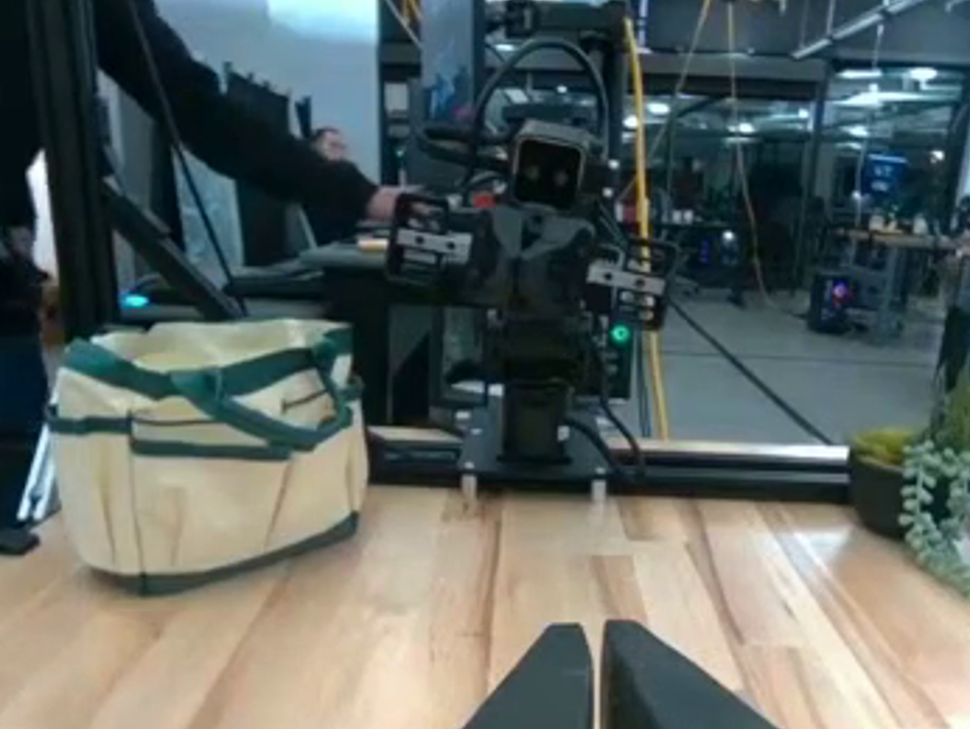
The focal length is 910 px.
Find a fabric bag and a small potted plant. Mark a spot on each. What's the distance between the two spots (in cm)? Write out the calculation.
Fabric bag: pixel (211, 452), depth ≈ 52.1 cm
Small potted plant: pixel (920, 469), depth ≈ 65.5 cm
Gap across the image ≈ 46.8 cm
Depth gap = 65.5 - 52.1 = 13.4 cm
Distance = √(gap across the image² + depth gap²) = √(46.8² + 13.4²) = 48.7 cm
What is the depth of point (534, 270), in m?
0.518
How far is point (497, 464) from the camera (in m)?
0.769
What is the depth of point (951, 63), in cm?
549.7
